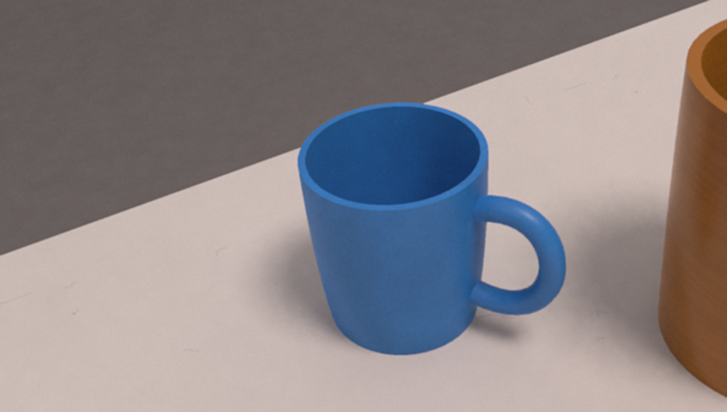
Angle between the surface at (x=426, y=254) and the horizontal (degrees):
89
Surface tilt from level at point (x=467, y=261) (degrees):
87
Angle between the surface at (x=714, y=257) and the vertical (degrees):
3
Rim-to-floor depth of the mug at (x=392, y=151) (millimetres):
74
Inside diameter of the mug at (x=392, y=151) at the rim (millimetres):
66
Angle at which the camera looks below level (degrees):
37
